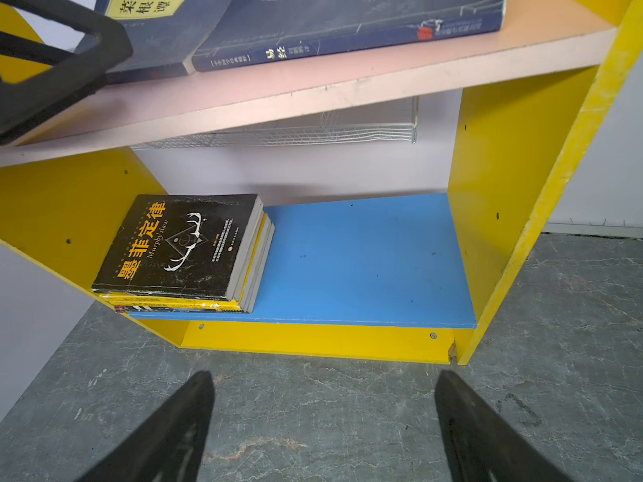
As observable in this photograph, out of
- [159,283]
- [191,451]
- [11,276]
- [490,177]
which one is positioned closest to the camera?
[191,451]

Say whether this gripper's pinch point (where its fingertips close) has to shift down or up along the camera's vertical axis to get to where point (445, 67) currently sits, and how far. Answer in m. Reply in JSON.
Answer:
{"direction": "up", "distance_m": 0.118}

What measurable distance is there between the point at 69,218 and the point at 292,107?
0.38m

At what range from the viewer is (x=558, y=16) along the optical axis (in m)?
0.11

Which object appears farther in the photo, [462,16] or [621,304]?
[621,304]

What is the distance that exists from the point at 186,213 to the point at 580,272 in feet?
2.09

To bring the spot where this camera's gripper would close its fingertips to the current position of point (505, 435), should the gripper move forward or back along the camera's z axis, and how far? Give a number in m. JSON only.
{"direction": "back", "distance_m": 0.030}

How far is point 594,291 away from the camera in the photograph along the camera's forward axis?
42.5 cm

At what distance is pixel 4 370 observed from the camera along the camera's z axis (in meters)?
0.54

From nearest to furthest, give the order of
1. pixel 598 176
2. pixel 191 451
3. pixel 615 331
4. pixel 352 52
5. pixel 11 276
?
pixel 191 451
pixel 352 52
pixel 615 331
pixel 598 176
pixel 11 276

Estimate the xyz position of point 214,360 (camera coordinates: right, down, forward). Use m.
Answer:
(-0.196, 0.204, 0.503)

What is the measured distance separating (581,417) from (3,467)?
2.942ft

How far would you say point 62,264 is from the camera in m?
0.34

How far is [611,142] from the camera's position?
399 millimetres

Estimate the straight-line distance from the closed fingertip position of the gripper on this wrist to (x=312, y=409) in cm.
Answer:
37.8

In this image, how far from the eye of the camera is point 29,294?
1.863ft

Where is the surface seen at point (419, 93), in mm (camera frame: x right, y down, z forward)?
(46, -65, 124)

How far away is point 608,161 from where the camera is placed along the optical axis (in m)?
0.42

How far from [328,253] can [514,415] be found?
1.044 feet

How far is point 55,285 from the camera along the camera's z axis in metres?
0.60

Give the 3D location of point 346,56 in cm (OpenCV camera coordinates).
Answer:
(1.3, -8.9, 13.6)

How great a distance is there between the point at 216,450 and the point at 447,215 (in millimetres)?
478

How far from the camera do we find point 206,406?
9.3cm

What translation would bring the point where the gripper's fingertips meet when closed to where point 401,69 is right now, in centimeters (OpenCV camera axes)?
(3.6, -11.9, 2.2)

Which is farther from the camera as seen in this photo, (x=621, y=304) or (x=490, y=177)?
(x=621, y=304)

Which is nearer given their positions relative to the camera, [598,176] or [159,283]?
[159,283]

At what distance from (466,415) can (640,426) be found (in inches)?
18.04
